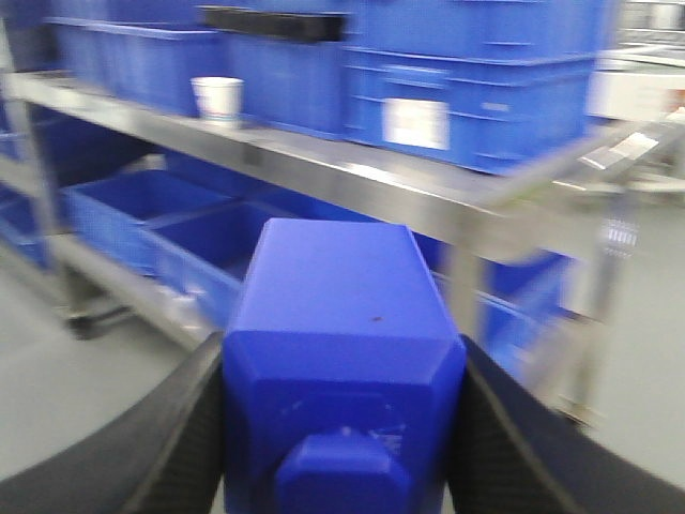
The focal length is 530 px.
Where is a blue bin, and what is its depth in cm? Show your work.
Location: (346, 356)
Opposite edges: (224, 366), (463, 366)
Span in pixels = 463 - 224 = 239 px
True span ≈ 4.4 cm
Distance = focal length × true span / span in pixels = 530 × 4.4 / 239 = 9.8 cm
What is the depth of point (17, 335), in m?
2.239
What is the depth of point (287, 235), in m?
0.150
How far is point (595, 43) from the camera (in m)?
0.903
